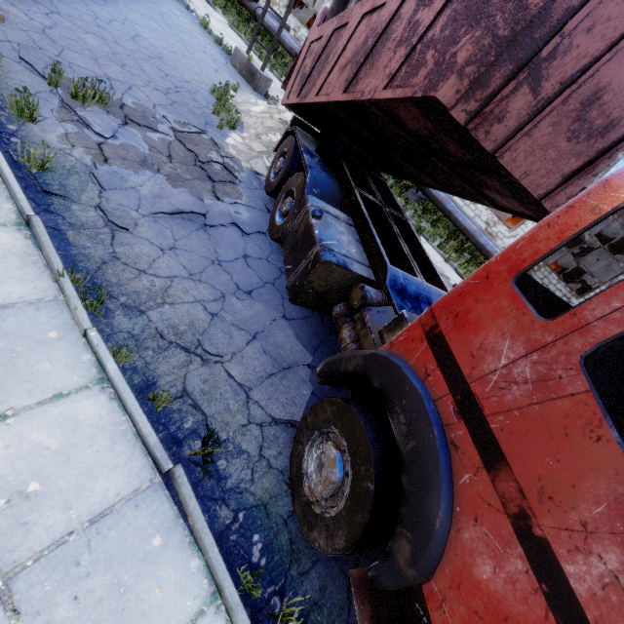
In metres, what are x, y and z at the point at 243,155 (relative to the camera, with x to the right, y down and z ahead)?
(-1.62, -3.69, 7.36)

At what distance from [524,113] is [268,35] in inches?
947

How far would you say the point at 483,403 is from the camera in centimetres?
177

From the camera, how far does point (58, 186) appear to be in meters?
3.83

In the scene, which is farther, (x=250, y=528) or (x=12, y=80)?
(x=12, y=80)

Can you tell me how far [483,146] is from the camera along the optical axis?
3.17 metres

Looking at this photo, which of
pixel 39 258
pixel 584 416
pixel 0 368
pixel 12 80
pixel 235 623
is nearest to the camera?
pixel 584 416

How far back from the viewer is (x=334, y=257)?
361 centimetres

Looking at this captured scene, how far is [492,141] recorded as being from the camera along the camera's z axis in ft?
10.2

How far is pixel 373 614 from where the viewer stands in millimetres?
1972

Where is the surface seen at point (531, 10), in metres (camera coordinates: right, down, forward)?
(1.62, -2.23, 2.30)

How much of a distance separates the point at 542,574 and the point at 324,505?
69.5 inches

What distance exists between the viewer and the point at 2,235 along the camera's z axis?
3131mm

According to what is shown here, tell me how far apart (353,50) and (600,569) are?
5.85m

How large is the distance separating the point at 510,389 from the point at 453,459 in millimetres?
525

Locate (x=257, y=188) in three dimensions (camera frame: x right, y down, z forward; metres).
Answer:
(-1.20, -2.73, 6.90)

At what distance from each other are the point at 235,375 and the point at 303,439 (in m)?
1.08

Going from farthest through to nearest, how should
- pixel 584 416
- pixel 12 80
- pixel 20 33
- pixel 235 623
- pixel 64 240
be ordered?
pixel 20 33 → pixel 12 80 → pixel 64 240 → pixel 235 623 → pixel 584 416

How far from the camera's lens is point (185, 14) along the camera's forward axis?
12.4m

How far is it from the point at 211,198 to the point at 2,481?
475 centimetres

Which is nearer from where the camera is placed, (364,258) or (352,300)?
(352,300)

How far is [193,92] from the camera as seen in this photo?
26.6 feet

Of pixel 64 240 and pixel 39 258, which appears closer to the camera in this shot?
pixel 39 258
